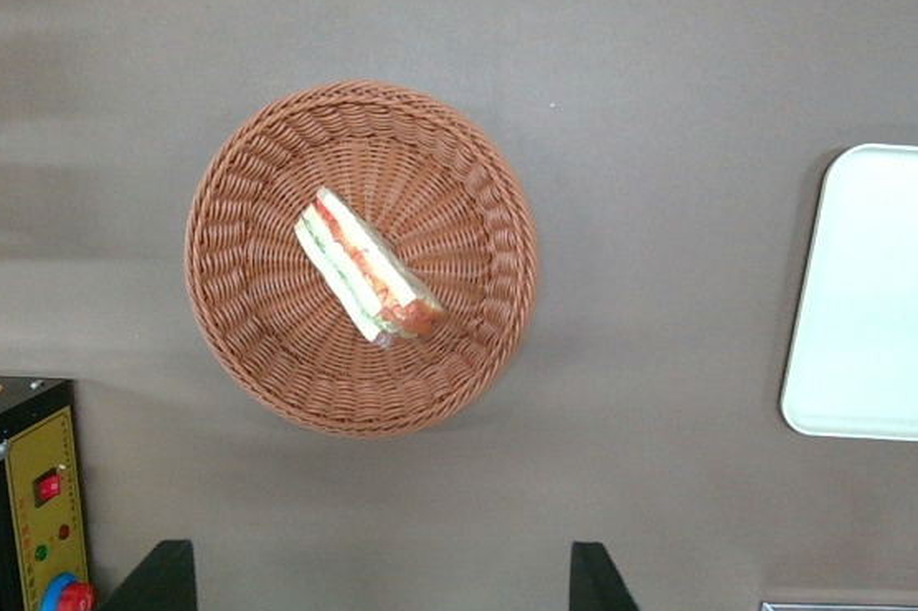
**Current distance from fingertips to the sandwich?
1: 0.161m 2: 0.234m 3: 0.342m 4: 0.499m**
3

